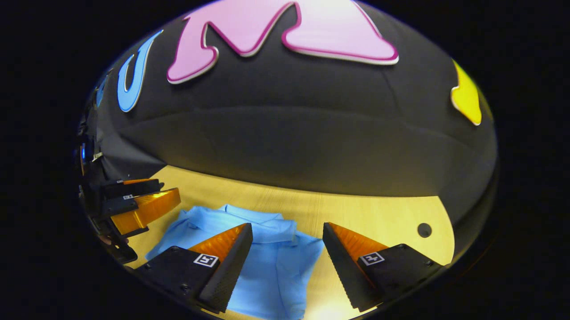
pixel <307, 86> z-depth:
5.9 inches
pixel <375, 147> distance from lens:
7.7 inches
pixel <398, 184> z distance from camera:
9.7 inches
lens-to-pixel <303, 63> distance:
5.0 inches
